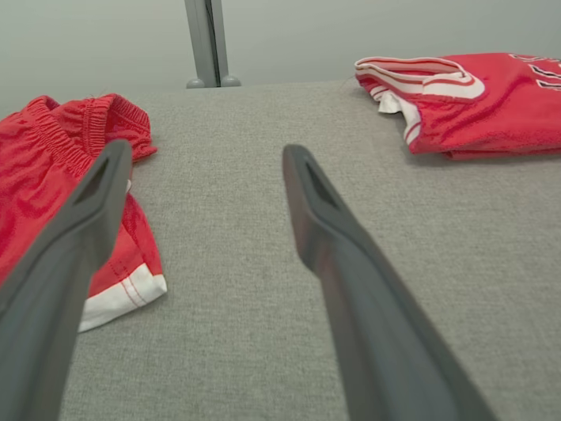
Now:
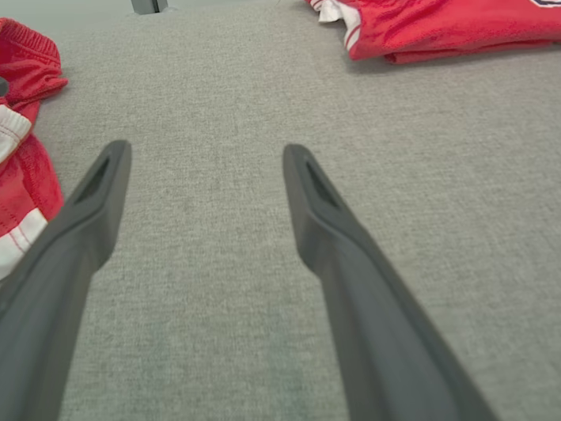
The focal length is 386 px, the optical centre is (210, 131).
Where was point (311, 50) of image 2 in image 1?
[372, 138]
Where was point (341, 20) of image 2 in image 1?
[400, 113]
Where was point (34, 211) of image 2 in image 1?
[142, 266]
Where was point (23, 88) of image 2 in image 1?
hidden
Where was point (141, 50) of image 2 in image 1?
[217, 124]
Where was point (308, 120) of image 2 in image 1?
[371, 206]
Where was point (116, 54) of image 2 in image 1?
[196, 126]
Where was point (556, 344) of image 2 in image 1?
out of view
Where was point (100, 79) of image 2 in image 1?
[183, 149]
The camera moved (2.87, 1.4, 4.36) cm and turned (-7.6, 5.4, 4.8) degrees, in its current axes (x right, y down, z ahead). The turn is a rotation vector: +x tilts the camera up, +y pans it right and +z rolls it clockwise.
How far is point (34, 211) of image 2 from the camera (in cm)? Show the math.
Match in image 1: (142, 266)
Lens distortion: small
Without the rotation = (142, 266) rotated by (7.6, -5.4, -4.8) degrees = (116, 219)
Parallax in x = 116 - 34 = 82 px
Pixels from centre = 116 - 210 = -94 px
Depth = (focal length · move right - pixels from centre · move ahead) / parallax = (386 · 2.87 - (-94) · 4.36) / 82 = (1107.82 - (-409.84)) / 82 = 1517.66 / 82 = 18.5 cm
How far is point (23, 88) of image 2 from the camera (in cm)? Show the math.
Match in image 1: hidden, so can't triangulate
Depth by eye ≈ 26.9 cm
